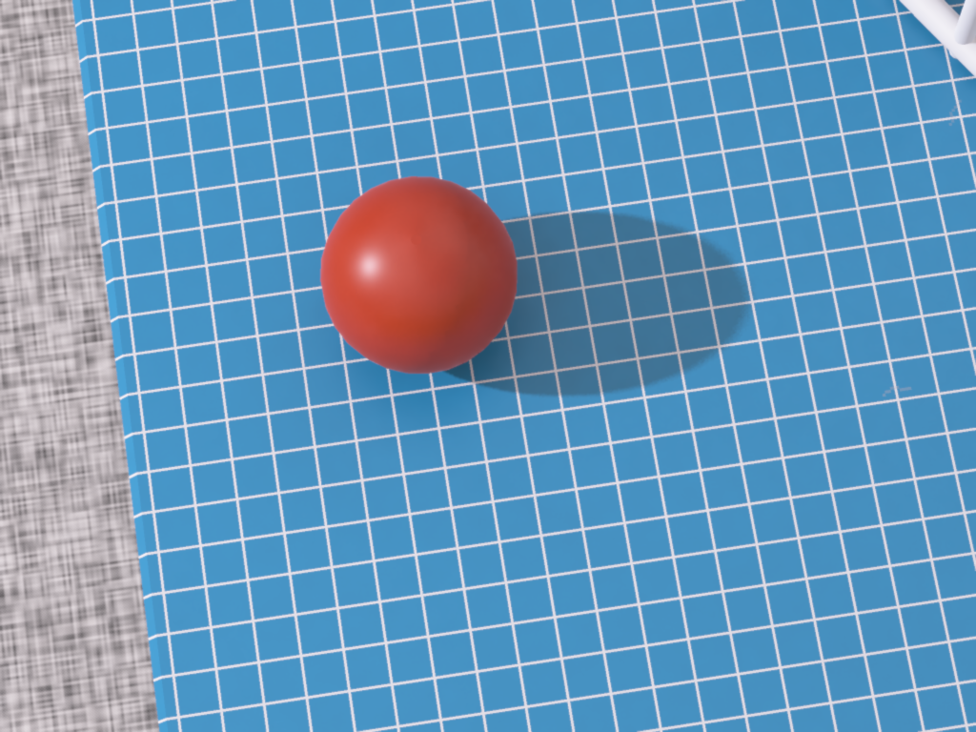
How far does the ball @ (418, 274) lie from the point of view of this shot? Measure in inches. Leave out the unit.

23.4

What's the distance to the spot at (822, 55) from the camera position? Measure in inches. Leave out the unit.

25.8

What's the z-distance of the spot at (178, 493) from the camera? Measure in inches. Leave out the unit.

24.5

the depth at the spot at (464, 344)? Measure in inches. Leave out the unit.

23.8

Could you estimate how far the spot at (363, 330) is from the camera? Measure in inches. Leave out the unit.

23.7

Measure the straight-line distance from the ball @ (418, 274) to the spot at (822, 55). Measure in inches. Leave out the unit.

4.8

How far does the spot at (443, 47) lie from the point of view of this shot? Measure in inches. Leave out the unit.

25.8

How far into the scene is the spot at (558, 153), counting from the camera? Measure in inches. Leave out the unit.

25.5

